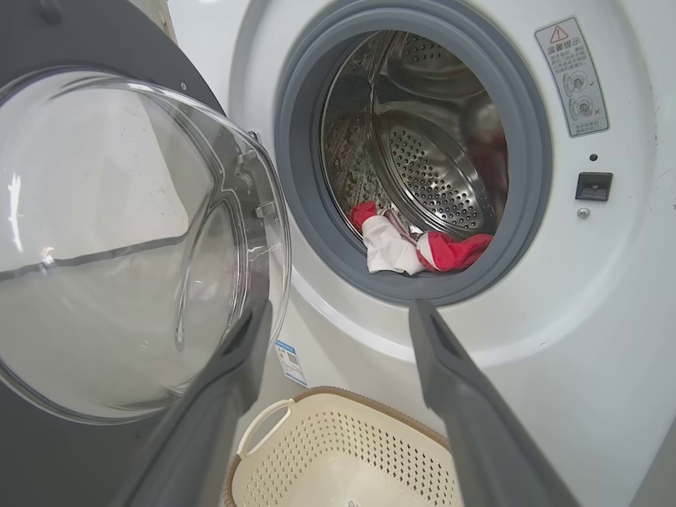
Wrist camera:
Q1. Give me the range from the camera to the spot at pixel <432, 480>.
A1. 44.1 cm

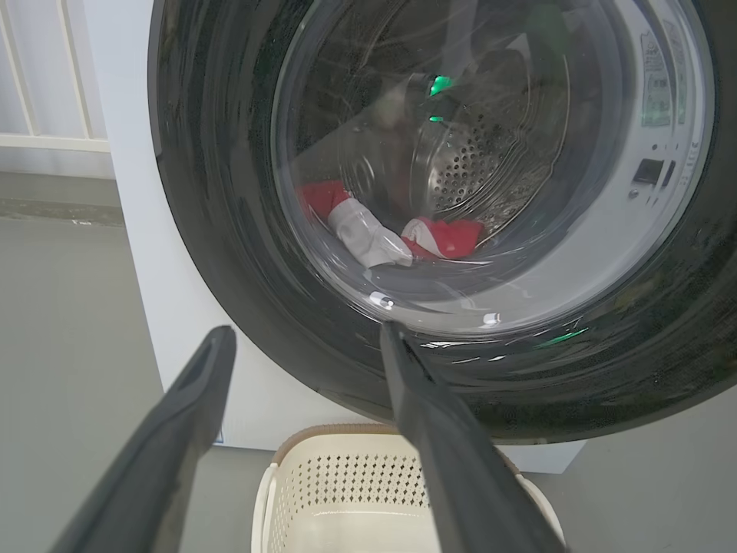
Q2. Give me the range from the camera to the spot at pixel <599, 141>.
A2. 33.4 cm

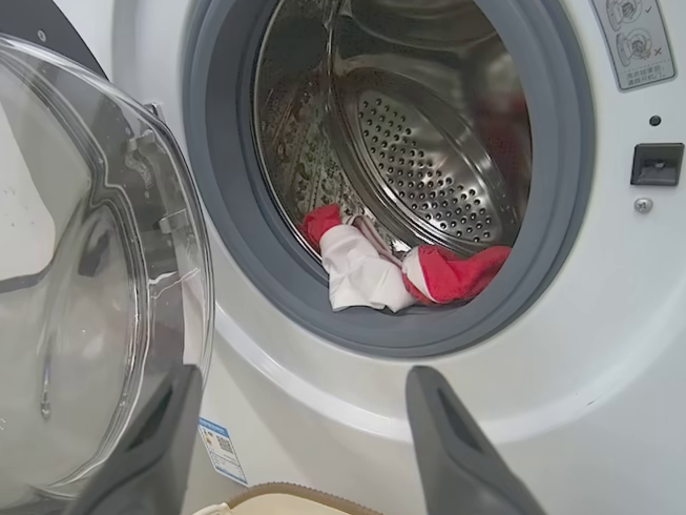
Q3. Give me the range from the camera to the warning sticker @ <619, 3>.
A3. 25.7 cm

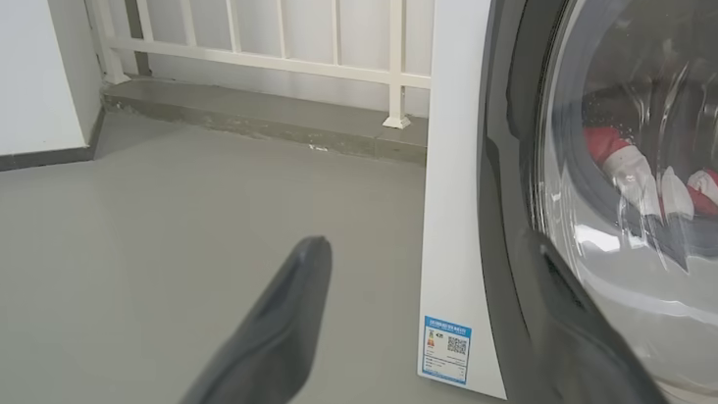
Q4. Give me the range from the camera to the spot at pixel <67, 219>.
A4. 100.2 cm

